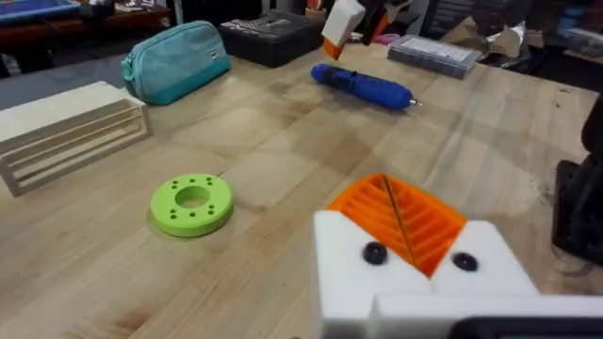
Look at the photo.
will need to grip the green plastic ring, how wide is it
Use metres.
0.086 m
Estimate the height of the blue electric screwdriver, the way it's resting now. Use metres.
0.040 m
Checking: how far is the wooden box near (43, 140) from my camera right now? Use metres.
0.418 m
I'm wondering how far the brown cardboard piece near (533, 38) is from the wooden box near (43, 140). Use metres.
1.636 m
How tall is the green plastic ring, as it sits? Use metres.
0.020 m
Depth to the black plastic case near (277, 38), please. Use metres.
0.730 m
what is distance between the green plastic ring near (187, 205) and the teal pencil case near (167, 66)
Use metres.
0.301 m
